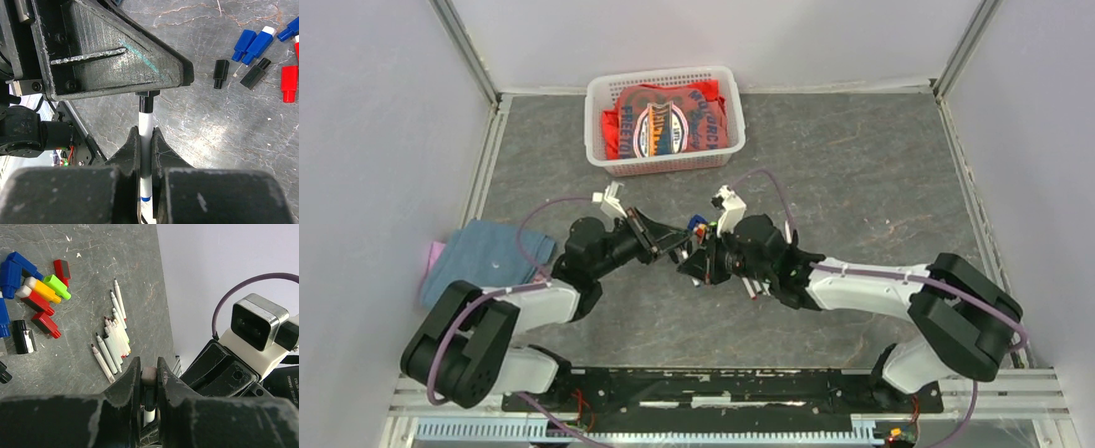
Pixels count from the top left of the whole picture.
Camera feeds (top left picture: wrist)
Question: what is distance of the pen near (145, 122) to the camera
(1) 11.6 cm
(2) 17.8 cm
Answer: (1) 11.6 cm

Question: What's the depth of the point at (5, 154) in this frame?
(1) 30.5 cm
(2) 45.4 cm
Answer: (1) 30.5 cm

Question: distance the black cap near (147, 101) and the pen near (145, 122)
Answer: 1.3 cm

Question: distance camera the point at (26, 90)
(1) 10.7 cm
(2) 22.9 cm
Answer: (1) 10.7 cm

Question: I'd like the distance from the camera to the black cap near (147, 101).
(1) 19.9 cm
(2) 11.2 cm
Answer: (2) 11.2 cm

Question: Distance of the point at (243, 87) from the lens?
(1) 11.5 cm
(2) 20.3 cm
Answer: (2) 20.3 cm

